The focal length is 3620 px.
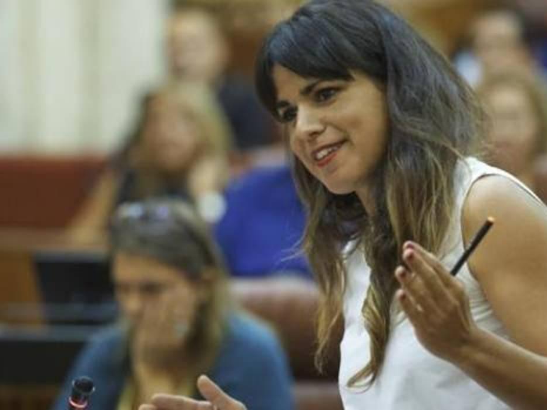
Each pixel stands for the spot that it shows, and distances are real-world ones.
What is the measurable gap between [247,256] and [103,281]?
1.41m

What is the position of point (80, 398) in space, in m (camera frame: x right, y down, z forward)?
(-0.28, 0.28, 5.25)

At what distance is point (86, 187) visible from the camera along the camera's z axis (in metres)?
18.1

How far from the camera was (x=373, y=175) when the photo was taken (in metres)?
5.62

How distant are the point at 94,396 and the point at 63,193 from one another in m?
8.81

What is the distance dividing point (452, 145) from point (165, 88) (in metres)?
10.4

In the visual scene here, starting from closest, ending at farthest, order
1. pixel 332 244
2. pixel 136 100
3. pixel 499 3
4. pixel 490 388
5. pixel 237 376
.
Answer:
1. pixel 490 388
2. pixel 332 244
3. pixel 237 376
4. pixel 136 100
5. pixel 499 3

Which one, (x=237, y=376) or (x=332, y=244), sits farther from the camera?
(x=237, y=376)

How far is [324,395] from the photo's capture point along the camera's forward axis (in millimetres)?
10772

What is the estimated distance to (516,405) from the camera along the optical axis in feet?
16.8

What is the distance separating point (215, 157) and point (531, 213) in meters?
10.1

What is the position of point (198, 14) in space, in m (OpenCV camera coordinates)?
(-0.39, -1.00, 19.02)

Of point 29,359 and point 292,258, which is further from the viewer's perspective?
point 29,359

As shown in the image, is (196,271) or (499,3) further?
(499,3)

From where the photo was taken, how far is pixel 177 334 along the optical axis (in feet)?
31.8

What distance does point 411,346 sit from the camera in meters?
5.43

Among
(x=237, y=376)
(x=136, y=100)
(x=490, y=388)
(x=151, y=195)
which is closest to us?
(x=490, y=388)

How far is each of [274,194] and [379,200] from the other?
8.37m

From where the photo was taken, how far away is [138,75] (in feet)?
65.6

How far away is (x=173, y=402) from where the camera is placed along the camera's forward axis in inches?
213

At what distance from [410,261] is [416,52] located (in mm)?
896

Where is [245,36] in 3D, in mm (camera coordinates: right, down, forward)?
(-175, -1042, 22374)

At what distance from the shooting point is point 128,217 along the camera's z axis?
10.2 metres
